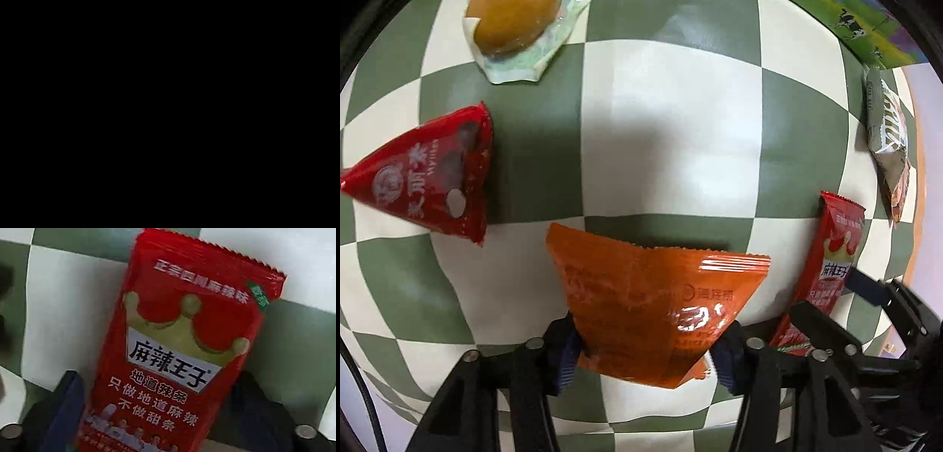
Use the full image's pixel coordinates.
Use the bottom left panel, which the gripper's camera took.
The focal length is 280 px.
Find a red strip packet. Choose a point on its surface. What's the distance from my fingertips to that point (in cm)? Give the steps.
Where the fingertips would meet: pixel (158, 379), depth: about 12.9 cm
Red strip packet: pixel (182, 358), depth: about 9.0 cm
Forward = object depth - fingertip depth = 9.0 - 12.9 = -3.9 cm
Right of the fingertips: about 0.7 cm
Down from the fingertips: about -1.8 cm
Total distance = sqrt(forward^2 + right^2 + down^2) = sqrt((-3.9)^2 + 0.7^2 + (-1.8)^2) = 4.4 cm
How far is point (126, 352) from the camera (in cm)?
9.5
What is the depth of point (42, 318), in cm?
12.2
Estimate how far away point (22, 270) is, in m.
0.123
